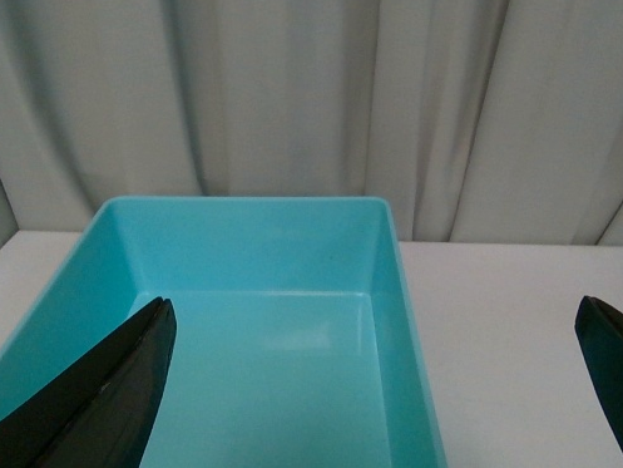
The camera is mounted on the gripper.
the open turquoise bin @ column 415, row 378 side relative to gripper (left/right): right
forward distance from the jaw tips along the gripper's pointing direction to the open turquoise bin @ column 415, row 378: 10.3 cm
